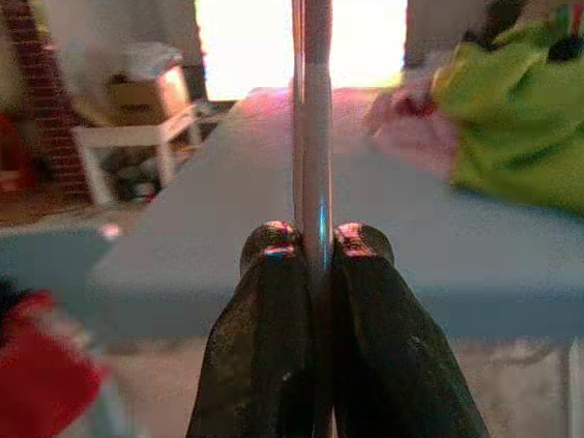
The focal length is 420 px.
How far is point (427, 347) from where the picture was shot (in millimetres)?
61

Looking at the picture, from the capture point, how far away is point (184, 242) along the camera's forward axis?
0.274m

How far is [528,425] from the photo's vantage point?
3.077ft

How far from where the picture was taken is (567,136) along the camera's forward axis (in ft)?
0.927

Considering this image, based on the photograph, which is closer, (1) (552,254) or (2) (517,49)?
(1) (552,254)

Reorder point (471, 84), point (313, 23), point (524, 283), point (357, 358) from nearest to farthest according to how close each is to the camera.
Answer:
point (357, 358), point (313, 23), point (524, 283), point (471, 84)

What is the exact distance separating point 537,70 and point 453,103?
2.61 inches

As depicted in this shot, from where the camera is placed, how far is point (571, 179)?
0.265m

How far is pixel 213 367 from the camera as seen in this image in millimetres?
60

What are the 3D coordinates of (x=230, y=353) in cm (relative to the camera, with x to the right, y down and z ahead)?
(-0.9, 1.9, 6.0)

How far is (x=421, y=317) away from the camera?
6.6 cm

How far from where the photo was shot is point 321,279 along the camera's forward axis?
0.080m

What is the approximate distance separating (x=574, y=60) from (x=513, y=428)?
0.840 meters

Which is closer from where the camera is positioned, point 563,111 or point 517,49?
point 563,111

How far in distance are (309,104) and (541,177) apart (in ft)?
0.811

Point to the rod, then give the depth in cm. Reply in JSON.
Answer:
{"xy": [312, 126], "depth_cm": 8.6}

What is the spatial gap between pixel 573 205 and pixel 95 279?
0.956 ft

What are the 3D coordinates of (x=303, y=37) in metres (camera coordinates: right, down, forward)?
(0.002, -0.036, 0.084)
